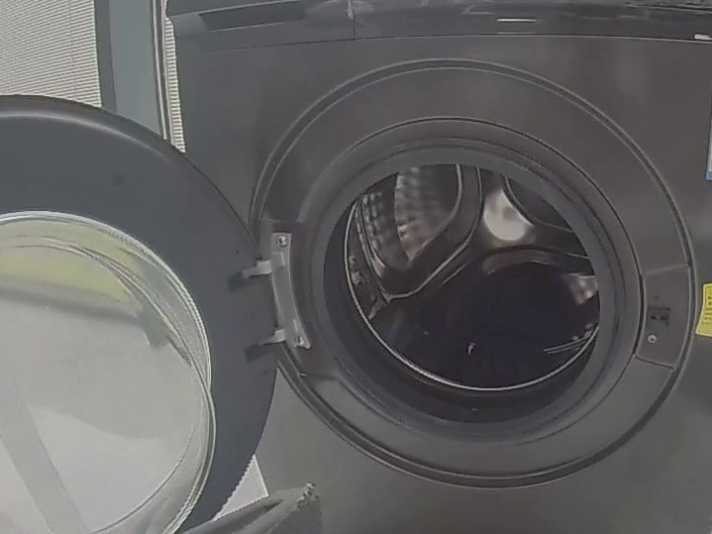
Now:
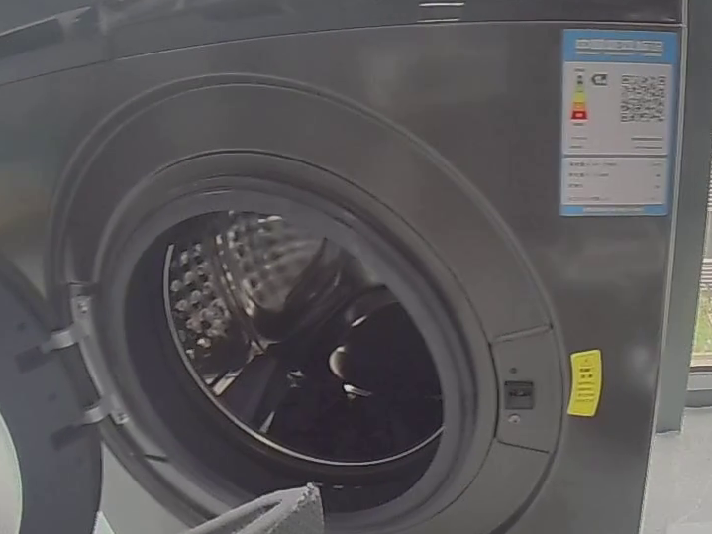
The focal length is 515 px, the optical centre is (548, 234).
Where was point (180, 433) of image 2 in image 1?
[353, 353]
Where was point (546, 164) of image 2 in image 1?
[698, 141]
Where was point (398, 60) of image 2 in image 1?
[598, 61]
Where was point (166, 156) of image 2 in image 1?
[393, 119]
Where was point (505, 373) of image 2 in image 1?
[649, 300]
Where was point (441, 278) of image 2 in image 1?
[610, 223]
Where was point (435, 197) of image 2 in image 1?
[614, 161]
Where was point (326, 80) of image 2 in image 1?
[541, 71]
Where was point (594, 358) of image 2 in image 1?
out of view
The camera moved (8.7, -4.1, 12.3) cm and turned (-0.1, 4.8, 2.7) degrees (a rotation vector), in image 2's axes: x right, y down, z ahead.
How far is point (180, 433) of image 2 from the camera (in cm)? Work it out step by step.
Match in image 1: (353, 353)
Lens distortion: too large to triangulate
Estimated depth ≈ 39.8 cm
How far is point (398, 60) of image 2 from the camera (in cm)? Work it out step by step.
Match in image 1: (598, 61)
Lens distortion: too large to triangulate
Estimated depth ≈ 28.4 cm
